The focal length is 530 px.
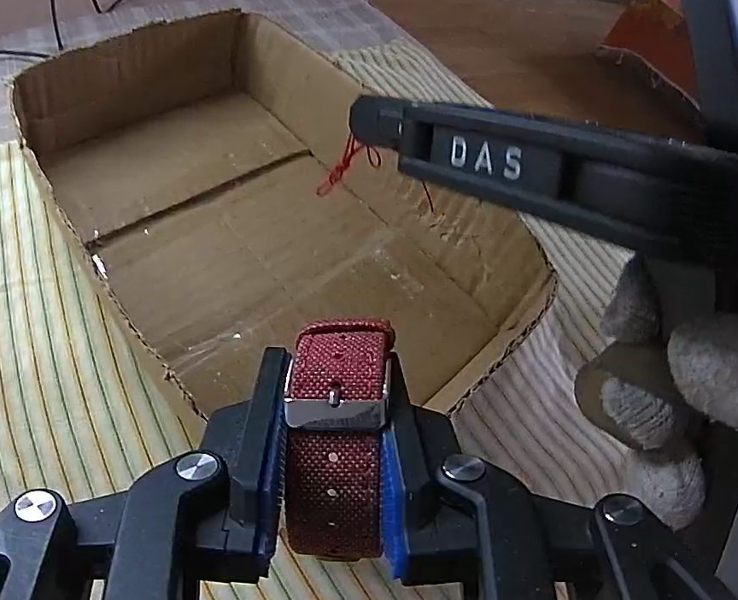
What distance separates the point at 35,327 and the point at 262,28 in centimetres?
22.5

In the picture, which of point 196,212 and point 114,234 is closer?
point 114,234

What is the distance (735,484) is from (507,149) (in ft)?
0.348

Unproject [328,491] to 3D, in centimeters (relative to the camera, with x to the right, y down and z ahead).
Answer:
(-0.7, 3.6, 9.4)

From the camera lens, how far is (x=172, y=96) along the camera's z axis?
0.987ft

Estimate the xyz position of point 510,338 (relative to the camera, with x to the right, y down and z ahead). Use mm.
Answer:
(60, 17, 218)

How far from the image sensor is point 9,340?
20.2 cm

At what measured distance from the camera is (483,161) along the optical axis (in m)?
0.105

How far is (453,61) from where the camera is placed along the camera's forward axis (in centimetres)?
114.2

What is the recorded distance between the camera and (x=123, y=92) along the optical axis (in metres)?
0.273

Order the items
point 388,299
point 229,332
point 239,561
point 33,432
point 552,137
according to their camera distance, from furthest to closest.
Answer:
point 388,299 → point 229,332 → point 33,432 → point 552,137 → point 239,561

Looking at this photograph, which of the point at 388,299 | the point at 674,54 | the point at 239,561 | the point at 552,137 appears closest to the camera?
the point at 239,561

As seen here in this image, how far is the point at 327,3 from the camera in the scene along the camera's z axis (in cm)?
45.6

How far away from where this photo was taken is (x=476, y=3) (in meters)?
1.411

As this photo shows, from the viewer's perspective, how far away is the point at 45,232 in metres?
0.239

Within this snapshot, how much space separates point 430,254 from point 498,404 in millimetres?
90

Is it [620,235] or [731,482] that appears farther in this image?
[731,482]

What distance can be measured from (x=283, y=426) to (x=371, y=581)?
0.453ft

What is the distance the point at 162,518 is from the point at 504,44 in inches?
57.97

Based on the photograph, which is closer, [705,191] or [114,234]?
[705,191]

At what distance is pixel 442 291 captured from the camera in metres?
0.280

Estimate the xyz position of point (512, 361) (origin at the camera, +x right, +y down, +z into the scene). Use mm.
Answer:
(77, 34, 275)

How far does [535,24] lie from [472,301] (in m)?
1.526
